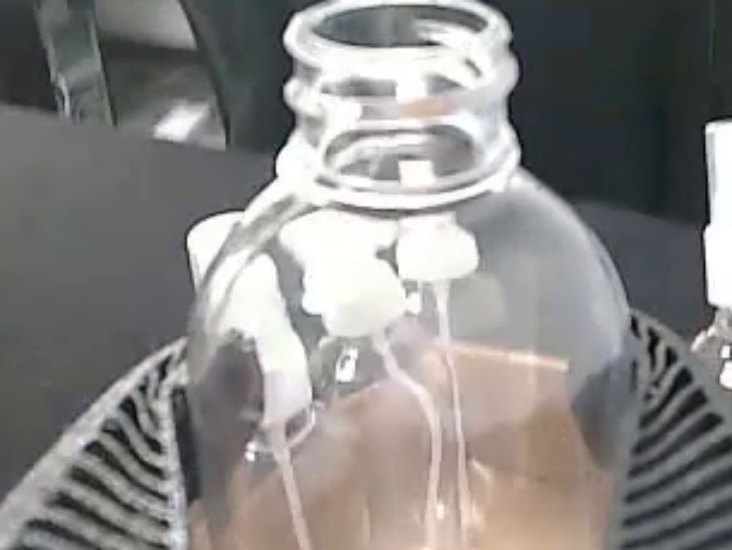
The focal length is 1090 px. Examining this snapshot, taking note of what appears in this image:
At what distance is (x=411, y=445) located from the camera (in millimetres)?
107

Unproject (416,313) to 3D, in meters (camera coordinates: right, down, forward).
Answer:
(0.005, 0.004, 0.104)

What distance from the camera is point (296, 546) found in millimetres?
112

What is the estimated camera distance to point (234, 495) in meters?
0.112

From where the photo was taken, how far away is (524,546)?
0.365ft

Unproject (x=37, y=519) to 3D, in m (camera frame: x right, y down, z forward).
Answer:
(-0.028, 0.020, 0.098)

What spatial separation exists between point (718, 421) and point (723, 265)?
15.3 cm

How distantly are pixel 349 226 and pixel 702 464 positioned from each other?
0.039 meters

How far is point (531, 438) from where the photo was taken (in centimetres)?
10.7

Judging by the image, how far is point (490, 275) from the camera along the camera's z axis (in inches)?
4.11

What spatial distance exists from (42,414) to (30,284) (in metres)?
0.104

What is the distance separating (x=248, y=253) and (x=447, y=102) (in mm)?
25

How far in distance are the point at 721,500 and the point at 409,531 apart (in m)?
0.031

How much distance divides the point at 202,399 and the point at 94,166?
0.534 metres

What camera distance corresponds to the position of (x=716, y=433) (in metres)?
0.102

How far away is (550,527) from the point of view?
11.1cm

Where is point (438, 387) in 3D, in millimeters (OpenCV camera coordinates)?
(7, 11, 105)

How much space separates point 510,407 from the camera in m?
0.106
